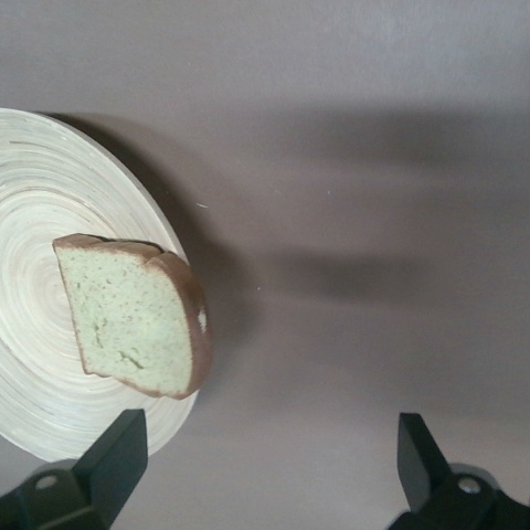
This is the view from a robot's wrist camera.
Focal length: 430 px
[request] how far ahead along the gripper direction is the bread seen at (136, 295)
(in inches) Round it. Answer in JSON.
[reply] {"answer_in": 6}
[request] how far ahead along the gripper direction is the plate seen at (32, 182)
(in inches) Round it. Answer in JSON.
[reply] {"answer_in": 7}
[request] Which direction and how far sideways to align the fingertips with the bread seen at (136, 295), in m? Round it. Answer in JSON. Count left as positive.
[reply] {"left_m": 0.11}
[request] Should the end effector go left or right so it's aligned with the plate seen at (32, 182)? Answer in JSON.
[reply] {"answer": "left"}
